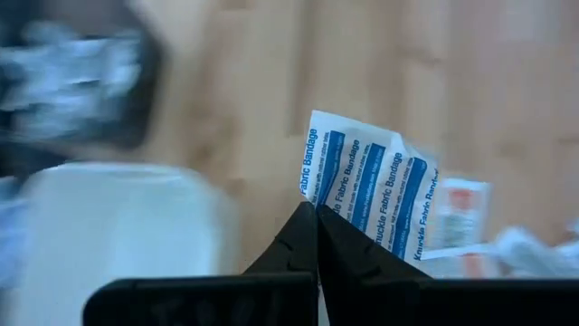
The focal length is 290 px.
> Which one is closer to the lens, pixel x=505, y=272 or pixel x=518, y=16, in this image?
pixel x=505, y=272
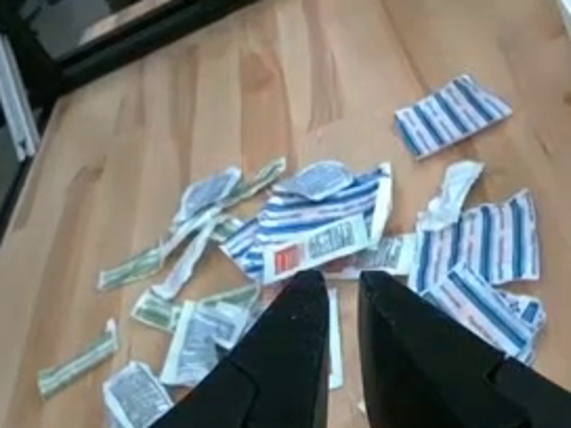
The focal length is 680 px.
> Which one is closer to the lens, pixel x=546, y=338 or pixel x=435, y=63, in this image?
pixel x=546, y=338
